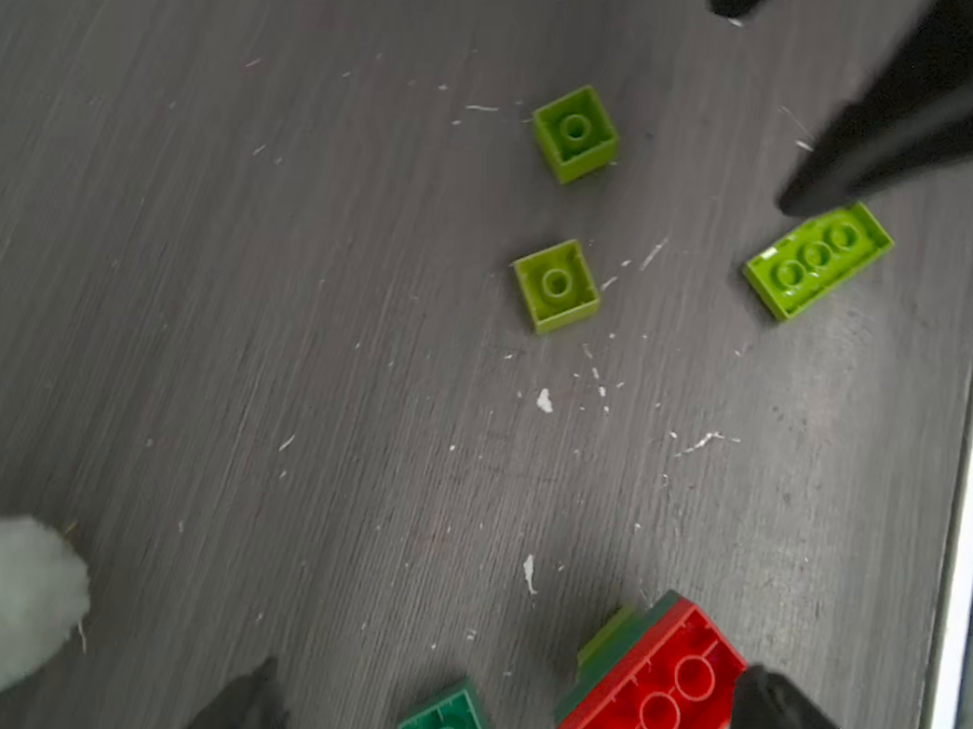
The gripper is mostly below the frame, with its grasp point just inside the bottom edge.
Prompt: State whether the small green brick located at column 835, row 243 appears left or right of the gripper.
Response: right

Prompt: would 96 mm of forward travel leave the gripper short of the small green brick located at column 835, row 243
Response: Yes

